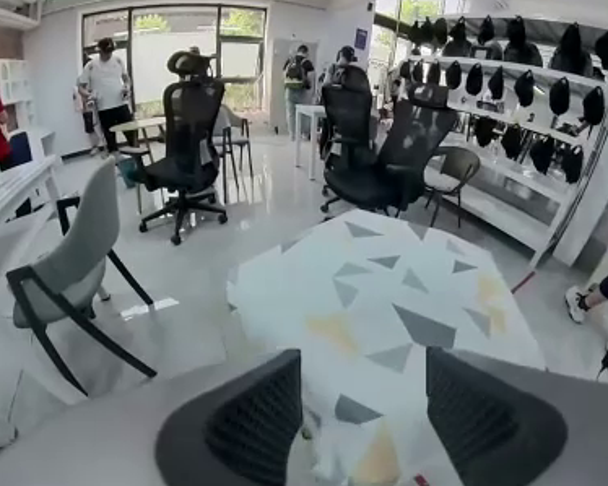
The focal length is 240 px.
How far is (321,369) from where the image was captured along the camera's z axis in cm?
31.2

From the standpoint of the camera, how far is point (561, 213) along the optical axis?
113.0 cm

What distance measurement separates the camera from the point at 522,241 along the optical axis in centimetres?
145.6

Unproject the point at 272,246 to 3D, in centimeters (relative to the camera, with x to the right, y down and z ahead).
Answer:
(-21.2, 2.2, 165.7)

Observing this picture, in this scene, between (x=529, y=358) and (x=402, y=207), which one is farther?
(x=402, y=207)

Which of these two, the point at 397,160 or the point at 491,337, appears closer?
the point at 491,337

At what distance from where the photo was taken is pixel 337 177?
1.497 m

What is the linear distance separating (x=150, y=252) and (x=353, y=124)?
63.84 inches

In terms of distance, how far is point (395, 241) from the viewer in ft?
1.825

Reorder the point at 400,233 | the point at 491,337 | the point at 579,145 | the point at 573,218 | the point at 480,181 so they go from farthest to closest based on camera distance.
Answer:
the point at 480,181 > the point at 573,218 > the point at 579,145 > the point at 400,233 > the point at 491,337

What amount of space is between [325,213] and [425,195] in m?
1.089

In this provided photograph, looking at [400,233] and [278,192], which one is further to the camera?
[278,192]

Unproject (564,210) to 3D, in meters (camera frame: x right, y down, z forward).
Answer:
(1.787, -0.215, 1.102)

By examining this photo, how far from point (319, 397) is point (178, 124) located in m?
1.519

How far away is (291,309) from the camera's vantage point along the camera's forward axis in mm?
398

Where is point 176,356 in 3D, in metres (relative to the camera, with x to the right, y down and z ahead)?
(-0.574, 0.494, 1.015)

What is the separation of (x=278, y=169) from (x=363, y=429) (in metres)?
2.871

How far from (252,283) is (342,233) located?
0.809ft

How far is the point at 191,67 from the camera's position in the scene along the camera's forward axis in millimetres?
1193

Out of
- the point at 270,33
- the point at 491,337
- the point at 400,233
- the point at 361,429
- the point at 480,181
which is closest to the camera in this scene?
the point at 361,429

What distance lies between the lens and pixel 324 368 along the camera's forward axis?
314mm

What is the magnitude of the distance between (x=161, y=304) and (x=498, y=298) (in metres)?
1.440

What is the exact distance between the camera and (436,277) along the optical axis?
0.447m
